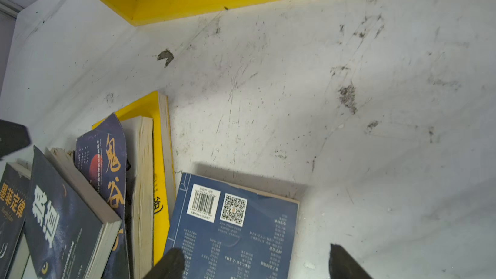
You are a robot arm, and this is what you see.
Tell me how much farther the gripper must advance to line up with the yellow book seen at (150,107). (in meters) Digits only. -> 0.199
gripper axis vs the cover seen at (233,227): inside 0.05m? Answer yes or no. -> No.
What distance is the black wolf-cover book seen at (63,225) from the robot's fingertips (meters)? Digits only. -> 0.290
What's the forward offset of the cover seen at (233,227) from the fingertips along the tool axis (meters)? Digits only. -> 0.080
How far must I translate sideways so my jaws align with the yellow book seen at (150,107) (meters)? -> left 0.131
